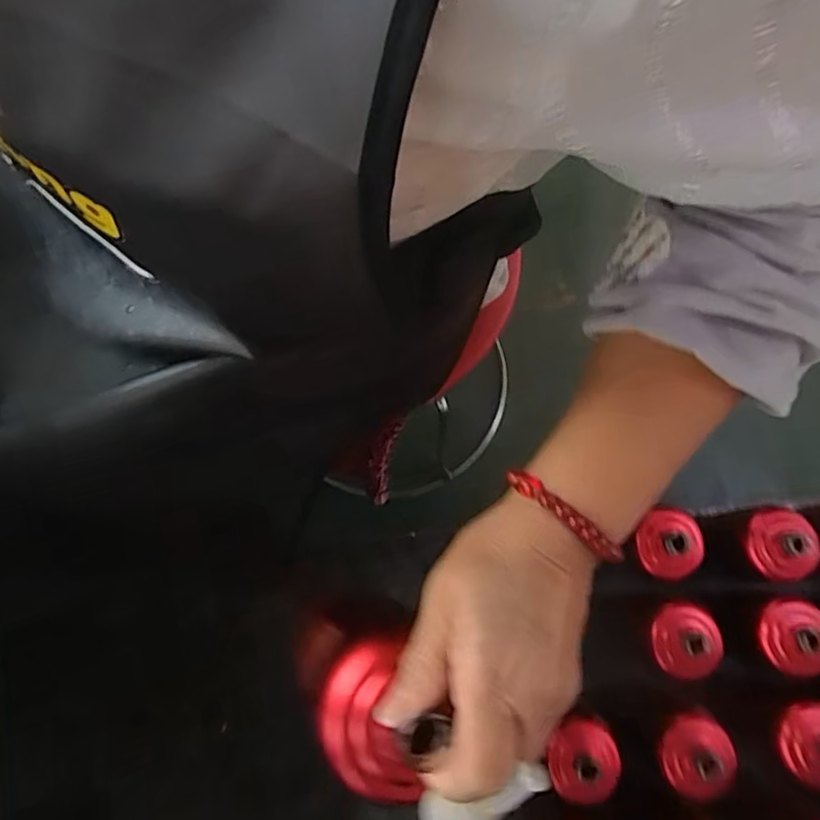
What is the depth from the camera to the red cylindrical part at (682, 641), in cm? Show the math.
Edges: (686, 603), (687, 680)
Physical size parallel to the image plane: about 7.9 cm
Size in pixels = sqrt((687 - 686)^2 + (680 - 603)^2) = 77 px
Focal length: about 610 px
Distance from the camera = focal length * physical size / size in pixels = 610 * 7.9 / 77 = 62.6 cm
